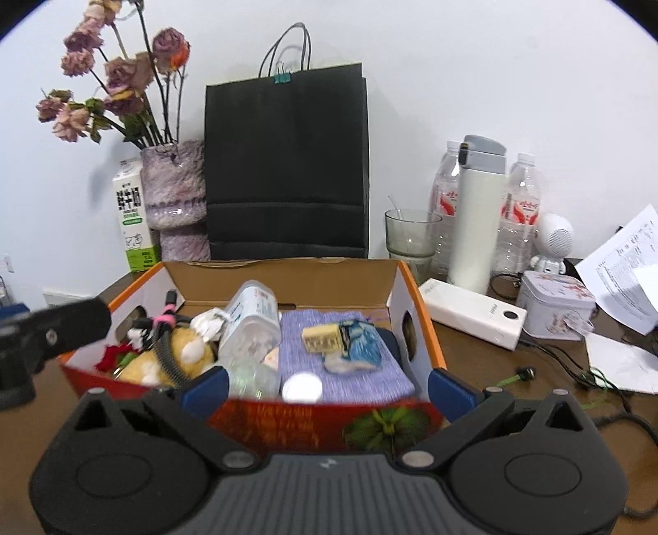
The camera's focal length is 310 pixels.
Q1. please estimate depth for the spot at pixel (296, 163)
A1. 40.8 cm

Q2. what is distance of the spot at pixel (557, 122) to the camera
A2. 37.1 cm

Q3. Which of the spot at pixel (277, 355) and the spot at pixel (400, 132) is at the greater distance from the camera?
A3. The spot at pixel (400, 132)

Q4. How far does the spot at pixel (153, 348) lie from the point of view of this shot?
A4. 23.5 cm

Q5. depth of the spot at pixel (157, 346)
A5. 23.3 cm

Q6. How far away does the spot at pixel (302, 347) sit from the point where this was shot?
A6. 27.3 cm

